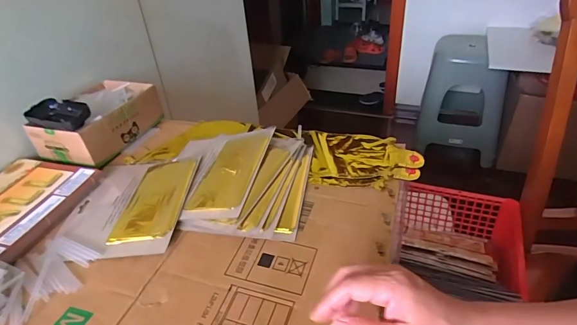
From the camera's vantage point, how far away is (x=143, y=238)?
45.6 centimetres

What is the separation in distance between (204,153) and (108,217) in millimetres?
171

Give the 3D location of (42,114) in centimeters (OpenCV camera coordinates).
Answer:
(-40.6, -7.9, 61.6)

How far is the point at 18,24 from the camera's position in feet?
2.485

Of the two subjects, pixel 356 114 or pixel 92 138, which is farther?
pixel 356 114

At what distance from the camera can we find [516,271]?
0.865m

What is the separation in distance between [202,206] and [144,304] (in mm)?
135

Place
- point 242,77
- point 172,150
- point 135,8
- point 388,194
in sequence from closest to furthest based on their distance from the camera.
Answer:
point 388,194 < point 172,150 < point 135,8 < point 242,77

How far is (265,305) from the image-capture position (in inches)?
15.09

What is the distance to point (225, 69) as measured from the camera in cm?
155.3

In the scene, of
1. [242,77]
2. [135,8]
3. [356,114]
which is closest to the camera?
[135,8]

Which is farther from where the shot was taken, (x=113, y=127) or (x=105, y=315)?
(x=113, y=127)

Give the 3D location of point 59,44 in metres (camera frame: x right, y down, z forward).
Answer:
(-0.499, -0.257, 0.812)

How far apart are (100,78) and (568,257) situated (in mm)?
1214

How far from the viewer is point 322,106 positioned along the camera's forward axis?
2428 millimetres

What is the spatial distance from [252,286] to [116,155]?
14.73 inches

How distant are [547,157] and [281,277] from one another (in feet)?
2.437

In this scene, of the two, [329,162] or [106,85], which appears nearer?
[329,162]

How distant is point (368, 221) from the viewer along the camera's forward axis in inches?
18.51

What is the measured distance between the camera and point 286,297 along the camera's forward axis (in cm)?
39.0

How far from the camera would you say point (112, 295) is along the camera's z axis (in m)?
0.402

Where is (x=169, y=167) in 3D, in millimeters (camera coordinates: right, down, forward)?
(-184, 8, 579)

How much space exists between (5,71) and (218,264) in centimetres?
70.3
